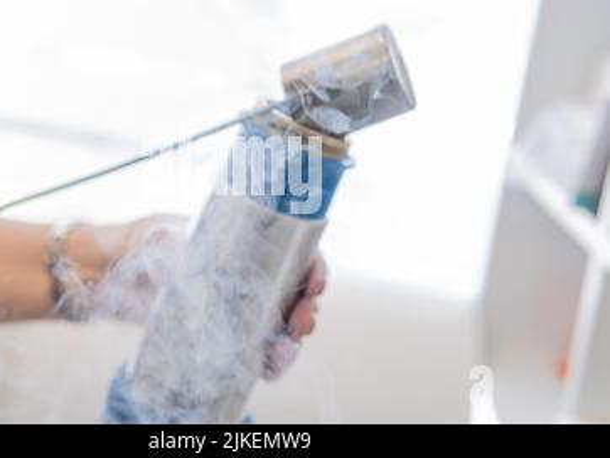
Along the camera's viewing axis, the silver bracelet is 66.1 centimeters out.
The overall length of the silver bracelet works out to 6.3 centimeters.
